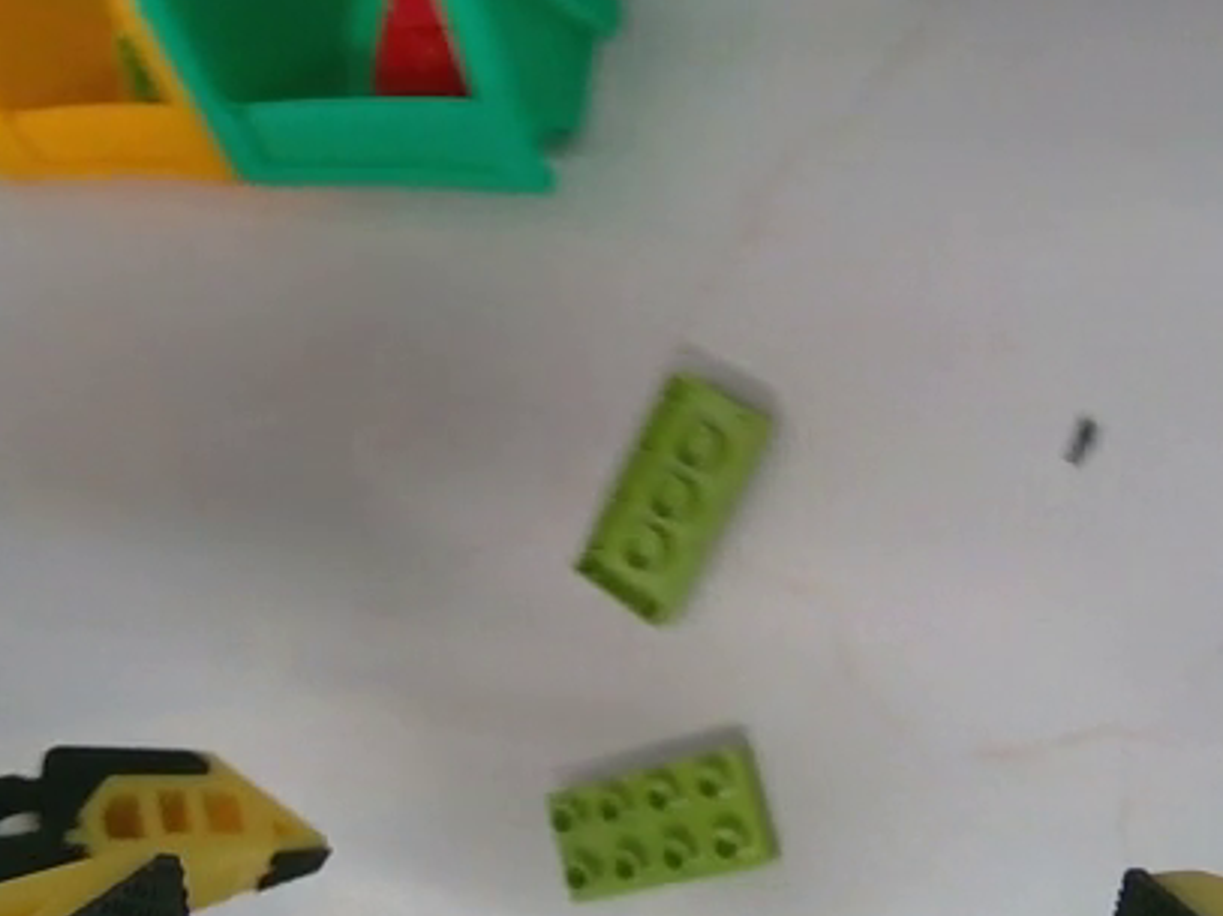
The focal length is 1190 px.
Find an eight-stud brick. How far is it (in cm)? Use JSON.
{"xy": [665, 821], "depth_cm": 32.0}
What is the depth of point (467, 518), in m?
0.370
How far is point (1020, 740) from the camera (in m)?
0.283
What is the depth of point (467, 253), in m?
0.373
